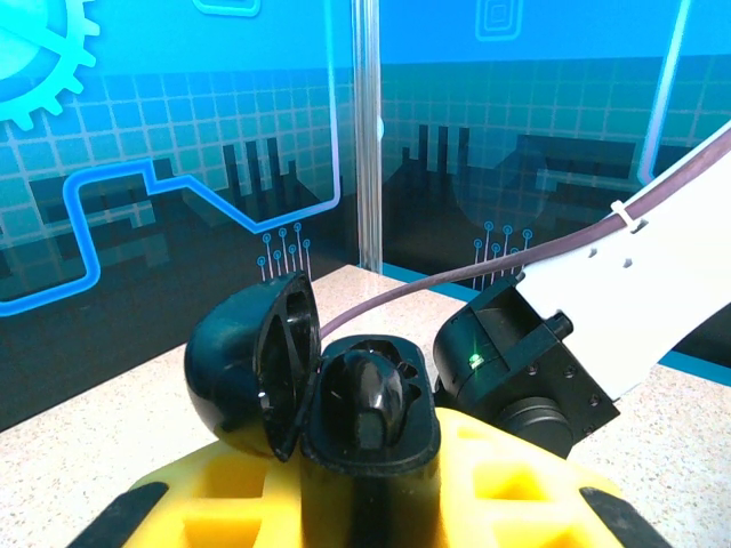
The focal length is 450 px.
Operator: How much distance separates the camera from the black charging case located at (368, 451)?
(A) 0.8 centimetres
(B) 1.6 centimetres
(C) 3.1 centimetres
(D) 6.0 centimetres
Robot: D
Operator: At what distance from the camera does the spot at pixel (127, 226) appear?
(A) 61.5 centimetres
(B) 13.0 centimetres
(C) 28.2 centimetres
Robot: A
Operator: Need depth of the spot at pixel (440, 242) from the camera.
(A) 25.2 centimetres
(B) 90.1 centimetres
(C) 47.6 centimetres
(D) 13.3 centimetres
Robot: B
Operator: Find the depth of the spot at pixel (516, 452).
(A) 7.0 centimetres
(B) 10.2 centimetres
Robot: A
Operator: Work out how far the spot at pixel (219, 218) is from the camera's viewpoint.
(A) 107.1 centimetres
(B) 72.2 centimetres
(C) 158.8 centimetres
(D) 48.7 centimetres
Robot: B
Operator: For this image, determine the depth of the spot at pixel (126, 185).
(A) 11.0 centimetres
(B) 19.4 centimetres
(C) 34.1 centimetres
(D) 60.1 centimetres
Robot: D
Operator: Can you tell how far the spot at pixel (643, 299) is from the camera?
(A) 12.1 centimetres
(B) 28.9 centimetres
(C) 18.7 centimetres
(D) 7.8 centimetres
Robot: C
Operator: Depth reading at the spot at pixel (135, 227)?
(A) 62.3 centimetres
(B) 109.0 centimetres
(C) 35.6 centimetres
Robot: A
